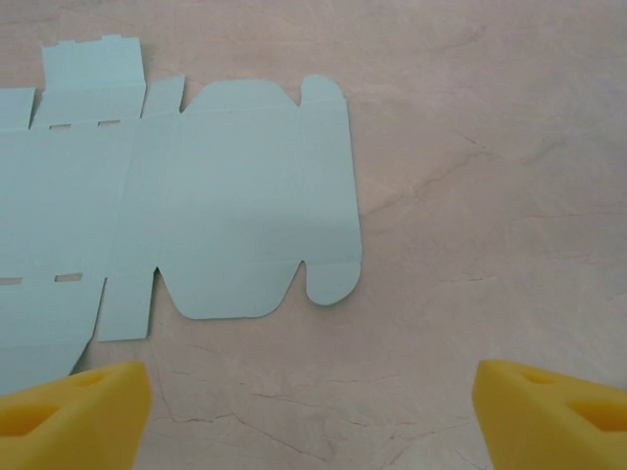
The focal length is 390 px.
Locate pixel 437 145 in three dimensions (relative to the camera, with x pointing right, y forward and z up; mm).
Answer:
(101, 299, 71)

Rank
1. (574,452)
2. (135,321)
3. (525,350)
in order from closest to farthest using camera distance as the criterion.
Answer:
(574,452), (525,350), (135,321)

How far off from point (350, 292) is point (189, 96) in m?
0.229

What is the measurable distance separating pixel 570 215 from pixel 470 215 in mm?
67

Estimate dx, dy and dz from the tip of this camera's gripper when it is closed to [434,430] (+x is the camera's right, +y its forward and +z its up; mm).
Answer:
(69, 119, -73)

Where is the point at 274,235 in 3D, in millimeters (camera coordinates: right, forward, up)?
(-23, 272, 1)

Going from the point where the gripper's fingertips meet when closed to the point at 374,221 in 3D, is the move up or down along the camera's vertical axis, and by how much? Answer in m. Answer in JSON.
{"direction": "up", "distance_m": 0.045}

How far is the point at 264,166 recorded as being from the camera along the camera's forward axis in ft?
0.981

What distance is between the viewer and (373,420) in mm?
216

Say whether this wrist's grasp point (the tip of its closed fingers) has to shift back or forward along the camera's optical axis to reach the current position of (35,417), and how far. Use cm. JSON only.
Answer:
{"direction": "back", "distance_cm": 2.1}

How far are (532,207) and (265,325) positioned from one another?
20.2cm

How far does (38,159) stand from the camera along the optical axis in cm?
32.0

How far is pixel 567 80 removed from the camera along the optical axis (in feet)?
1.042

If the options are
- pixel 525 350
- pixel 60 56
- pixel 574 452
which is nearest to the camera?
pixel 574 452

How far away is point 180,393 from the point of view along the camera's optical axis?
23.1 cm

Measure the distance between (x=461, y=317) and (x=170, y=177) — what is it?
233 millimetres

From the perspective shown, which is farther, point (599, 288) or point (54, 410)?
point (599, 288)

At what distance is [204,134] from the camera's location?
0.318 metres

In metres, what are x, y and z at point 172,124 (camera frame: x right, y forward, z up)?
(-0.115, 0.326, 0.095)

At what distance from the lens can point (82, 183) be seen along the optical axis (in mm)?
305

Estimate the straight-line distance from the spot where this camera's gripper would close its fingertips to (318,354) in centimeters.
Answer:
14.7

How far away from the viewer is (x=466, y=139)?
29.9 centimetres

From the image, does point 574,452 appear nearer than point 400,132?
Yes

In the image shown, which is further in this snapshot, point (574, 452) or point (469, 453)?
point (469, 453)

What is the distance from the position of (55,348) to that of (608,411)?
11.15 inches

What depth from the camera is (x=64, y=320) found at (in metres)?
0.254

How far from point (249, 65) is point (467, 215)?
237 mm
